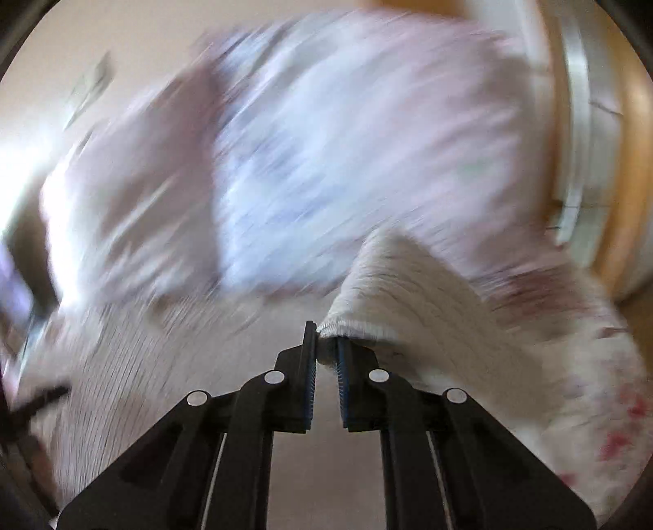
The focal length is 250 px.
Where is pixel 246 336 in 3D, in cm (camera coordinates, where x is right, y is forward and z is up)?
(-8.5, 25.1, -7.6)

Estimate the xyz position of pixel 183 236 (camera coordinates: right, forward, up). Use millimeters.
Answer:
(-193, 301, 39)

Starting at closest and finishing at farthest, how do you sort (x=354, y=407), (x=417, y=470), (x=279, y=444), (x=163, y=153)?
(x=417, y=470) < (x=354, y=407) < (x=279, y=444) < (x=163, y=153)

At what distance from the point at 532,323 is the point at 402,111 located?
0.250 meters

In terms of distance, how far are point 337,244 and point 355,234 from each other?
2.1 cm

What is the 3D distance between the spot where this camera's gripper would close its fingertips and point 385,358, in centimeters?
3.4

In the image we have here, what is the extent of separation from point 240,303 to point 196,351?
82 millimetres

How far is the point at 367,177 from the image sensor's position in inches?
8.86

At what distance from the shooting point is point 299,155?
0.787 ft

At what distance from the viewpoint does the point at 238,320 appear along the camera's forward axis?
273 mm

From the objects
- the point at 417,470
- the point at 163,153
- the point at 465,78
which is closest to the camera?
the point at 417,470

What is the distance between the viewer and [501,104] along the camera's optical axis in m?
0.188

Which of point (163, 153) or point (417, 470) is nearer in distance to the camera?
point (417, 470)

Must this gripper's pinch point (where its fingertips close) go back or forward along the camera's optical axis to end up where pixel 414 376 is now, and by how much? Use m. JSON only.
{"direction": "back", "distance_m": 0.020}

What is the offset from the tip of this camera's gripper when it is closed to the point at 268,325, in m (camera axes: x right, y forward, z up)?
(-0.062, 0.129, -0.028)

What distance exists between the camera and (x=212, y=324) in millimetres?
277

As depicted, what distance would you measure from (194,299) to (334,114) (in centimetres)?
30.3

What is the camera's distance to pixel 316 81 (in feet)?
0.725

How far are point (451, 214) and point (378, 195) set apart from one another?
0.241ft

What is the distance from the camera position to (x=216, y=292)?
0.331 metres

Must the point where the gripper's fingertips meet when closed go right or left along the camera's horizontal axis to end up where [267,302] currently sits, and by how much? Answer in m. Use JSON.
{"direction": "left", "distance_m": 0.070}

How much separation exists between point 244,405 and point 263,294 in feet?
0.795

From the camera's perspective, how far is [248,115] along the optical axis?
24.9 centimetres

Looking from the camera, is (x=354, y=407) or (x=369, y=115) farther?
(x=369, y=115)

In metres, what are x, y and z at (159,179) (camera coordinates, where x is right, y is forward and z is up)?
(-0.222, 0.268, 0.113)

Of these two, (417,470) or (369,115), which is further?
(369,115)

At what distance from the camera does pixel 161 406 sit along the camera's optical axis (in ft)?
0.606
